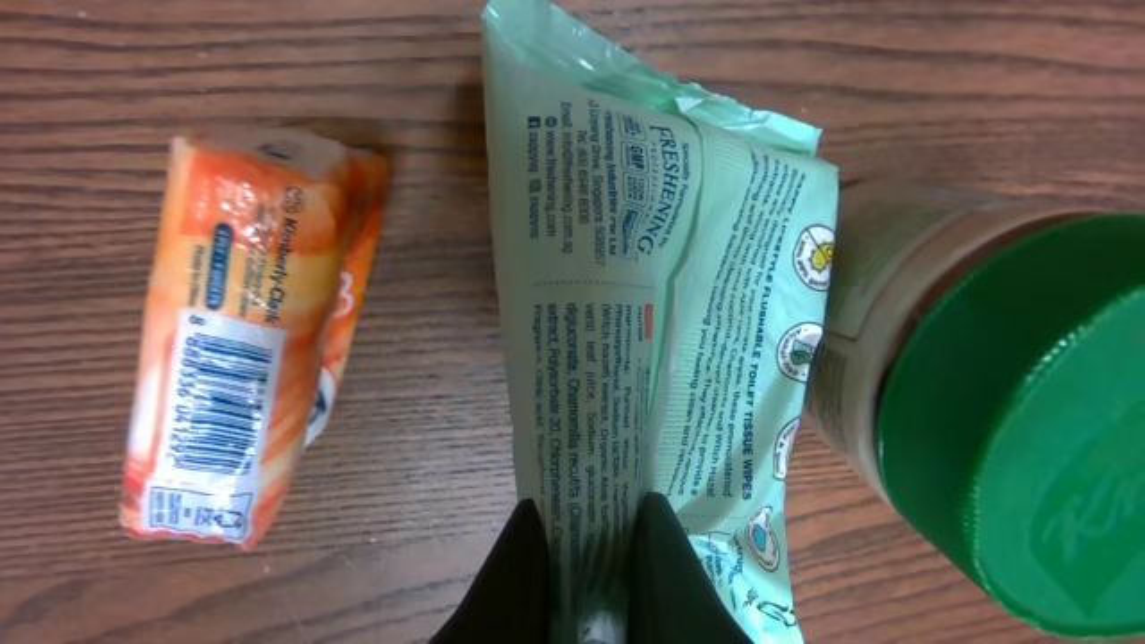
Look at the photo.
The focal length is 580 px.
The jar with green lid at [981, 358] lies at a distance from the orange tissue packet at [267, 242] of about 4 inches.
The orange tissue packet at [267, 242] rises 2 inches from the table.
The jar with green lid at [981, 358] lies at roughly 3 inches from the camera.
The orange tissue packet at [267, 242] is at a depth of 4 inches.
